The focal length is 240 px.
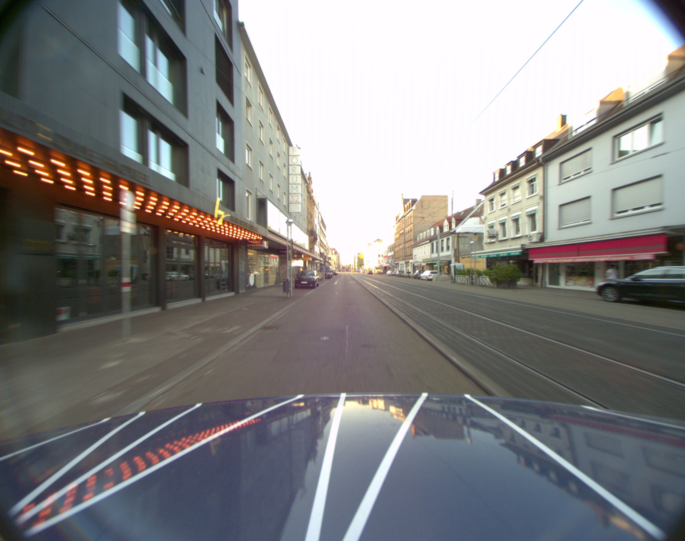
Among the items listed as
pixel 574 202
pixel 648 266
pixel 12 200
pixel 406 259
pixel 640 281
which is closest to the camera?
pixel 12 200

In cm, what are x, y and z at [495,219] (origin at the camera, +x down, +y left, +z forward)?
(-590, -1654, 2627)

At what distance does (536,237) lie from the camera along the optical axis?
19.9m

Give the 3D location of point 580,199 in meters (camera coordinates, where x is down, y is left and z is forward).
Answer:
(-5.14, -16.54, 16.81)

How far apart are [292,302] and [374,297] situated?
15.0 feet

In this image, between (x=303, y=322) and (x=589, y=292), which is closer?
(x=303, y=322)

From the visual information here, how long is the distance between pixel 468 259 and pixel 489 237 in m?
6.48

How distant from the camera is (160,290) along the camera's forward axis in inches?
335

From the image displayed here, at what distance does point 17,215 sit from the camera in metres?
4.78

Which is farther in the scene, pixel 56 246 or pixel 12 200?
pixel 56 246

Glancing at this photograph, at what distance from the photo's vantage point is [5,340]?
4.65 m

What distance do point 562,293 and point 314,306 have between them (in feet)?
54.3

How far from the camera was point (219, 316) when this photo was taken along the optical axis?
8519mm

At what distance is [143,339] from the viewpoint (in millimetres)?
5709

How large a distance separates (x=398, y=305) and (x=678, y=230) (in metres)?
12.9

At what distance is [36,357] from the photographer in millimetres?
4490

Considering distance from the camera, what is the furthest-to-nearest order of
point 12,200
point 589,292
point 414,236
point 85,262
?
1. point 414,236
2. point 589,292
3. point 85,262
4. point 12,200

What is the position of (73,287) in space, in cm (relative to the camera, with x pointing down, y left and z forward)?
(35, 674, 599)

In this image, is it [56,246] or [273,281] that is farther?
[273,281]

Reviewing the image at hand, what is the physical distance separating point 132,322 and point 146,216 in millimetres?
3420

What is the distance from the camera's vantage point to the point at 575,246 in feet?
51.4

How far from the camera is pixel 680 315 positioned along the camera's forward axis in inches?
345

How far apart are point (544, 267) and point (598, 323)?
52.4 ft
